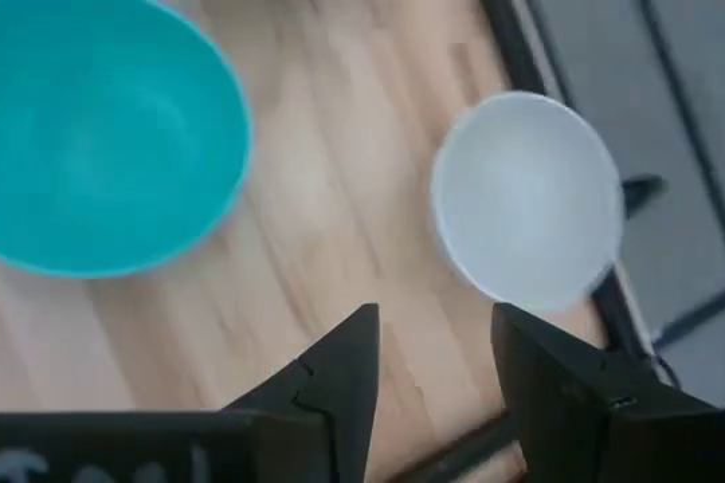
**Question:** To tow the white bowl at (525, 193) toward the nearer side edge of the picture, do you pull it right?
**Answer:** Yes.

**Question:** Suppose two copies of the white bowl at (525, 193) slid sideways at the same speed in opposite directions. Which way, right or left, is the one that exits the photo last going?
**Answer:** Left.

